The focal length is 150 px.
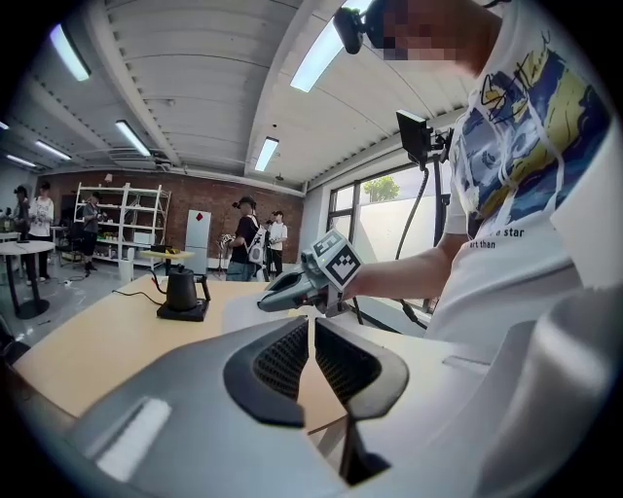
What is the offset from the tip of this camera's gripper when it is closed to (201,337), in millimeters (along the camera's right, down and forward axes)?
(-378, 247, 269)

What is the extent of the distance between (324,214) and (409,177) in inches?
86.37

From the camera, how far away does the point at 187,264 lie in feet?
9.126

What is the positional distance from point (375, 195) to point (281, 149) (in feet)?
6.754

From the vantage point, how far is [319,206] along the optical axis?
3745 millimetres

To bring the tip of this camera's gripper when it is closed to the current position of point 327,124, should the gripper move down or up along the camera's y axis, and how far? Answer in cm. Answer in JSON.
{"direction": "up", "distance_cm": 190.1}

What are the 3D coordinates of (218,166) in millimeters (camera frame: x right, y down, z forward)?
(-2454, -2147, 3223)

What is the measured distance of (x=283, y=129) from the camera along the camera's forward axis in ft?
6.574

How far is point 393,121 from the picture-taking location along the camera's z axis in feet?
4.861

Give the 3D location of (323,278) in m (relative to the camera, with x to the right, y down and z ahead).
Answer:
(0.020, 0.050, 0.231)

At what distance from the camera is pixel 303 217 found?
453.2cm

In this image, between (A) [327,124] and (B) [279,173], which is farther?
(B) [279,173]

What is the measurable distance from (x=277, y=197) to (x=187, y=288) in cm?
410.8

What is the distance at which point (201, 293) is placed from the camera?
685mm

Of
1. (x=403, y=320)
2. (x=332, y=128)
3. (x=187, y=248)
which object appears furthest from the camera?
(x=187, y=248)

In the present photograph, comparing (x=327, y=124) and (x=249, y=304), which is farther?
(x=327, y=124)

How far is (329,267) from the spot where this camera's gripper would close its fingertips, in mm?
112

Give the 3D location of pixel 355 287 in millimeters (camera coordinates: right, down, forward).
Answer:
(88, 79, 280)

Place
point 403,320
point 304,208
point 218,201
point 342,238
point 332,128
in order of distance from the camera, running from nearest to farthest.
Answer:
point 342,238
point 403,320
point 332,128
point 218,201
point 304,208

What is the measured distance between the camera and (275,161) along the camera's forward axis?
309.2cm

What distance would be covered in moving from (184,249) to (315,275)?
4419 mm

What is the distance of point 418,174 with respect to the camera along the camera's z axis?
1.875 metres

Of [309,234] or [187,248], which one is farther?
[309,234]

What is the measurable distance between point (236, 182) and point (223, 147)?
4.058 feet

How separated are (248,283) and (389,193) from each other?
2.612m

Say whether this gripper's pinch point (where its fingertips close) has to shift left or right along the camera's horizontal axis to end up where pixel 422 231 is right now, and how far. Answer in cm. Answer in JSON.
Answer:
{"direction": "right", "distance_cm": 160.2}

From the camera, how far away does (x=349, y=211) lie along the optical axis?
10.513ft
